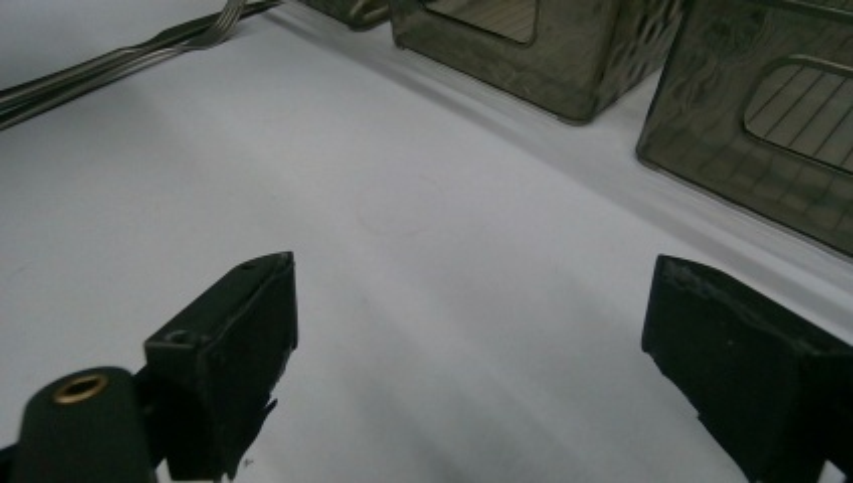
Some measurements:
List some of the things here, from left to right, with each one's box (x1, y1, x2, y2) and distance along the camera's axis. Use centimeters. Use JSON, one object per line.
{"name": "metal fork", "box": [0, 0, 280, 111], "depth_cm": 27.3}
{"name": "gray translucent plastic basket", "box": [390, 0, 682, 123], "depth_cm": 20.5}
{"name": "gray translucent plastic basket", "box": [638, 0, 853, 256], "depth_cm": 21.3}

